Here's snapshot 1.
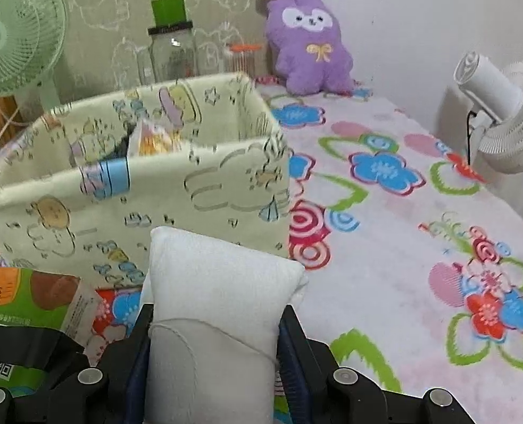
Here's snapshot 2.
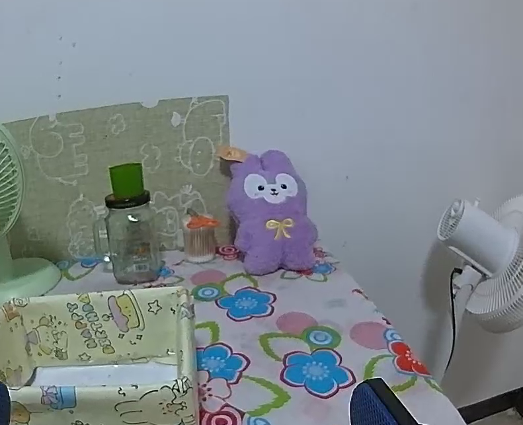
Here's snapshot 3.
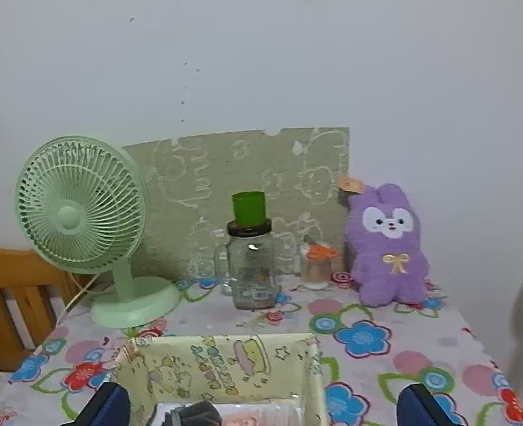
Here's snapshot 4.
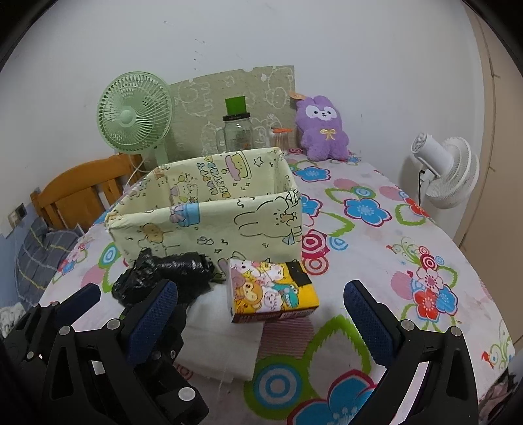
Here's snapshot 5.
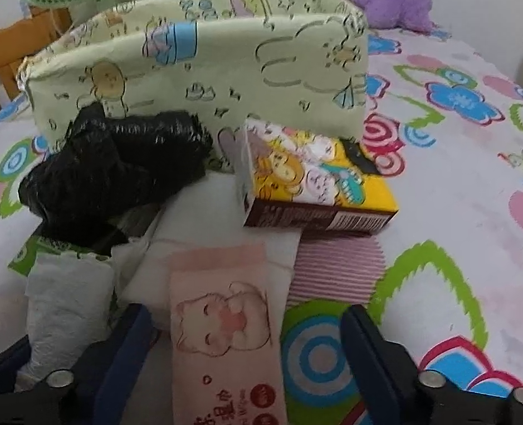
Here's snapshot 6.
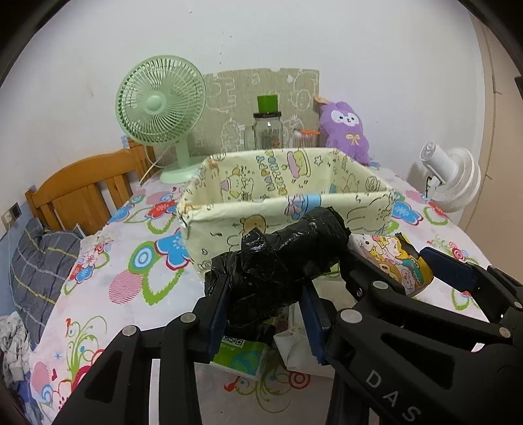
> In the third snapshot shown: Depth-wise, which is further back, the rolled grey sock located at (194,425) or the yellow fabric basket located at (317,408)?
That would be the rolled grey sock.
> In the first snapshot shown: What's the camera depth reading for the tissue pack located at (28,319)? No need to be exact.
I'd estimate 10cm.
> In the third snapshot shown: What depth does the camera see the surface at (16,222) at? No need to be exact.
70cm or so.
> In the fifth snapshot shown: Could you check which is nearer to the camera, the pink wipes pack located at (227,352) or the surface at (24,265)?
Closer: the pink wipes pack located at (227,352)
